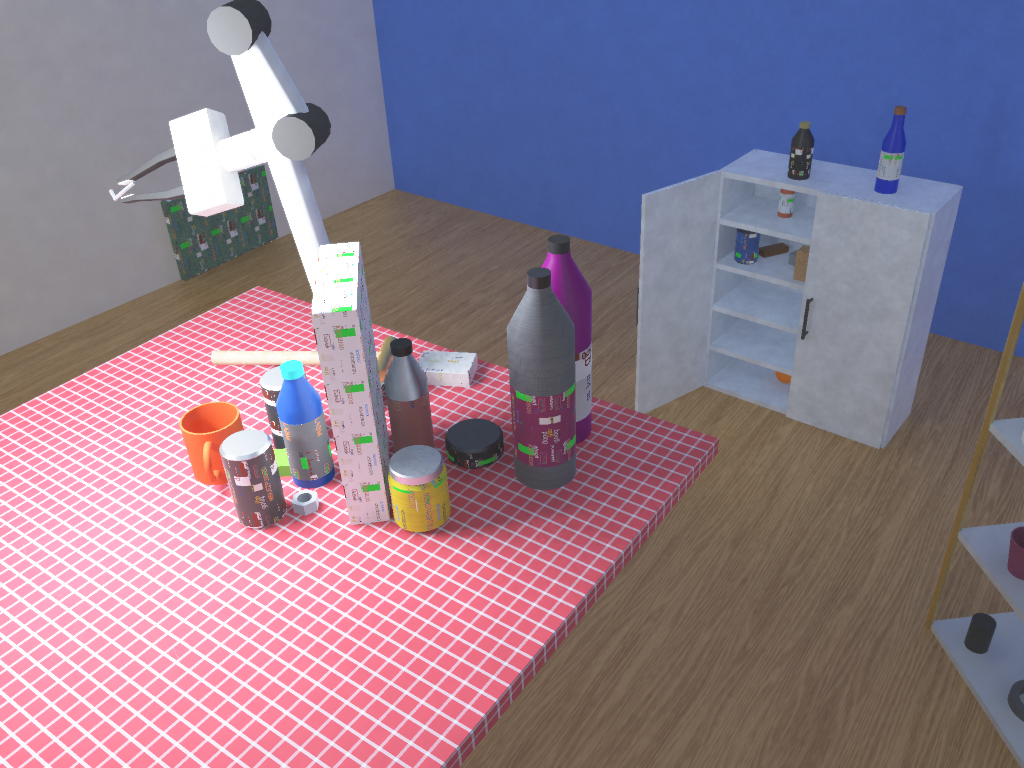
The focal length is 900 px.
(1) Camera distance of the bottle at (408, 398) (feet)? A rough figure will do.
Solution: Approximately 4 feet.
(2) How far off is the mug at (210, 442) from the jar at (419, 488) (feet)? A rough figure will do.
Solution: Approximately 1 foot.
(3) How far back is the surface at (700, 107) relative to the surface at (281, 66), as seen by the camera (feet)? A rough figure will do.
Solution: Approximately 8 feet.
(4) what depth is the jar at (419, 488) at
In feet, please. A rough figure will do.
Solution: Approximately 4 feet.
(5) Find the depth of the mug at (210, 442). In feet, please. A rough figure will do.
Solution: Approximately 4 feet.
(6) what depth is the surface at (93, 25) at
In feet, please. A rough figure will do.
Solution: Approximately 11 feet.
